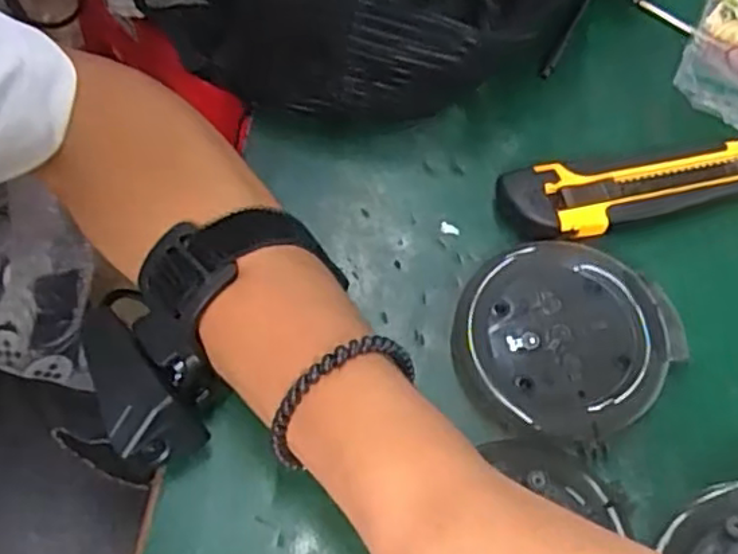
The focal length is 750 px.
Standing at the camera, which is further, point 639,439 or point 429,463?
point 639,439

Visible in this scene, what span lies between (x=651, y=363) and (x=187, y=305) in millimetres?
195

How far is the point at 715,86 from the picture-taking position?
39.3 centimetres

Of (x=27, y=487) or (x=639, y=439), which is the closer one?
(x=639, y=439)

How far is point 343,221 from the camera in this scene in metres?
0.366

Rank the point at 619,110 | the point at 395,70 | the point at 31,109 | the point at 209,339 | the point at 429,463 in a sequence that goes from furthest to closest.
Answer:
the point at 619,110 → the point at 395,70 → the point at 31,109 → the point at 209,339 → the point at 429,463

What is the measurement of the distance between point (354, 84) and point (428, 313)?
0.388ft

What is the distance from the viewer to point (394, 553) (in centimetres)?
21.1

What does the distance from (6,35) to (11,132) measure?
1.69 inches

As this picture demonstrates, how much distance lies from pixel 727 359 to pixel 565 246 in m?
0.090

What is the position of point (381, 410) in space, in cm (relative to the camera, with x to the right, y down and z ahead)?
(0.4, 4.1, 22.8)

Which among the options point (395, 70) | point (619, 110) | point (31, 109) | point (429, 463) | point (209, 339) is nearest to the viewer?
point (429, 463)

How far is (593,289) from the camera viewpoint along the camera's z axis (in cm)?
33.8

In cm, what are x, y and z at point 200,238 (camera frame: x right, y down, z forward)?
(-6.2, -1.4, 27.7)

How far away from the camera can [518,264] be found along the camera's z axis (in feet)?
1.134

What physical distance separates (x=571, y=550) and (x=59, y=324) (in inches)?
34.69

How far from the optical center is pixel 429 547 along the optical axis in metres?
0.202

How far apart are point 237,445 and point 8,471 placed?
185 mm

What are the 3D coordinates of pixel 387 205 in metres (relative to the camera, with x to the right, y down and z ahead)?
(0.009, -0.035, 0.369)

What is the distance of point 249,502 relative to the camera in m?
0.306

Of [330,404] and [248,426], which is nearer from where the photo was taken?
[330,404]

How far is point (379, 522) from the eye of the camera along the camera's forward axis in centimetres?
21.6

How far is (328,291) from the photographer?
0.267m
